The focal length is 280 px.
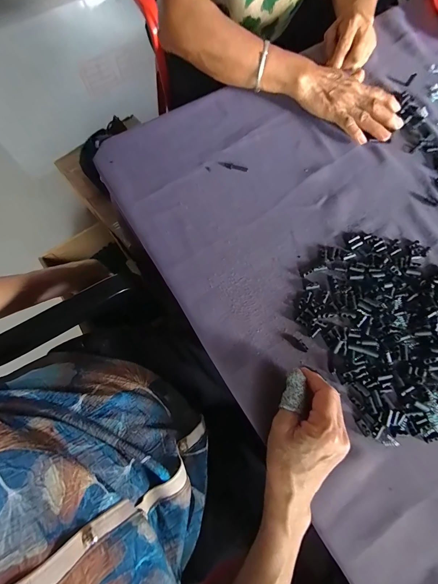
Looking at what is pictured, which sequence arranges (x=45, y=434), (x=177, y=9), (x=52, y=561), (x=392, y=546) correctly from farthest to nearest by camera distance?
(x=177, y=9) > (x=392, y=546) > (x=45, y=434) > (x=52, y=561)

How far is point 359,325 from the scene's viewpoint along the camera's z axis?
1.125ft

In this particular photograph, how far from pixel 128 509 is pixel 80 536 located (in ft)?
0.125

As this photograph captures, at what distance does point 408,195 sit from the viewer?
0.409 metres

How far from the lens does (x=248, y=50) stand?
40.1 centimetres

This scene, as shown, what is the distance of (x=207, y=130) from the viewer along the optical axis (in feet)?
1.463

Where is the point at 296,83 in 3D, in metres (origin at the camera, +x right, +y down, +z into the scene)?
(0.119, -0.321, 0.426)

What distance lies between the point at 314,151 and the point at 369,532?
0.483 meters

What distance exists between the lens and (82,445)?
0.257 metres

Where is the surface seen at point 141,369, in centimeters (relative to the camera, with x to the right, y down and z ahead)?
(-10.1, 10.1, 36.4)

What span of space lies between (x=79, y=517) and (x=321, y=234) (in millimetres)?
391

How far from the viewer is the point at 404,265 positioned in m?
0.369

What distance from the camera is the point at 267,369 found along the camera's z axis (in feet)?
1.085

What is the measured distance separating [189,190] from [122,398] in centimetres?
29.5

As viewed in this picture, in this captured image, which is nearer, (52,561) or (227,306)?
(52,561)

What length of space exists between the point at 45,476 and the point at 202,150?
0.434m

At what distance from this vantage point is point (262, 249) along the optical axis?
0.382 meters

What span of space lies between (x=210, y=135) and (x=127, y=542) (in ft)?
1.640

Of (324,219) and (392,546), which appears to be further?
(324,219)

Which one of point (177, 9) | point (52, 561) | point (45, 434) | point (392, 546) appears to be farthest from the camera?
point (177, 9)

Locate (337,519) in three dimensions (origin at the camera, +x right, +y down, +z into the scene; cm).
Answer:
(12.1, 23.3, 29.1)

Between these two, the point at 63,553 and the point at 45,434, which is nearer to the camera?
the point at 63,553

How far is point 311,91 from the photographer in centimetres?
42.8
